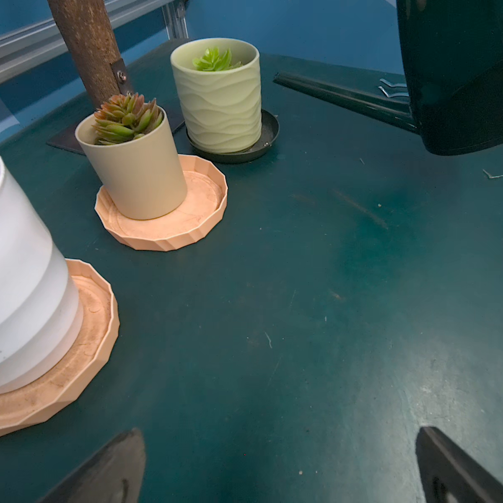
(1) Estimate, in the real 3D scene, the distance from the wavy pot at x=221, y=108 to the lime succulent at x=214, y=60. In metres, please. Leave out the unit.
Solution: 0.070
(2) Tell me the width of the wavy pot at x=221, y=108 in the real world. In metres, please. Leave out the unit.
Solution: 0.101
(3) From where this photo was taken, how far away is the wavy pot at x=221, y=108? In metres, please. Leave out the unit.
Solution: 0.333
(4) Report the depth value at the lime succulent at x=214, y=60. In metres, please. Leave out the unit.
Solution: 0.352
